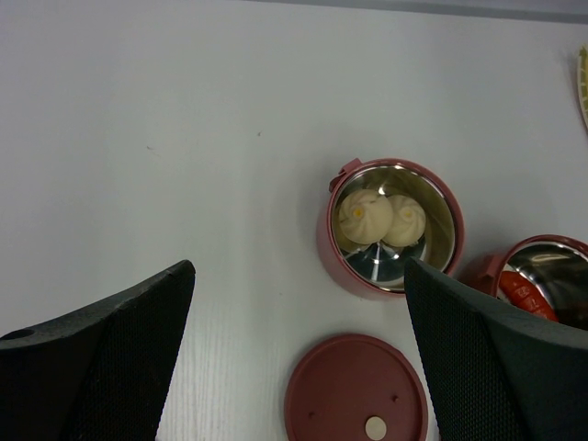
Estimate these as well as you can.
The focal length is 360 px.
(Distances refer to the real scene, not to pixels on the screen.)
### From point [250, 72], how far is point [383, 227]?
10.4 inches.

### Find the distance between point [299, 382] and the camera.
14.3 inches.

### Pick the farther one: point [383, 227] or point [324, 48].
Point [324, 48].

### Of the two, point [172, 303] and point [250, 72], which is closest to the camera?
Point [172, 303].

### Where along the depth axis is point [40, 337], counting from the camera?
2.9 inches.

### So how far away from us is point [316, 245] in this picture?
16.1 inches.

